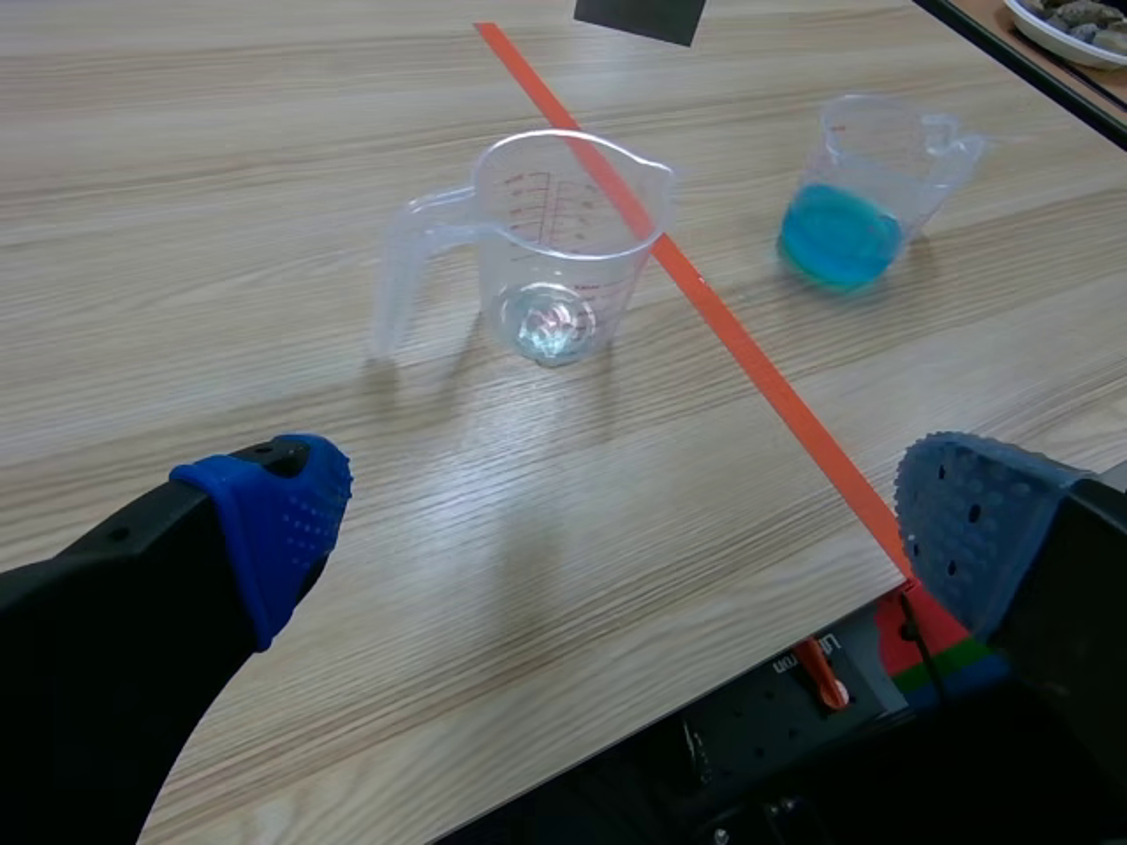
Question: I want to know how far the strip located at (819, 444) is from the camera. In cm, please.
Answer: It's 37.3 centimetres away.

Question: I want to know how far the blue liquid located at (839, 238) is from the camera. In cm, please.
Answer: It's 42.6 centimetres away.

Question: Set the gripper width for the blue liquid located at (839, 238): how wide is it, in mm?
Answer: 74 millimetres wide.

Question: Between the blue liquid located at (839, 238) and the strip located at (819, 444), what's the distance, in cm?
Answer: roughly 14.1 centimetres

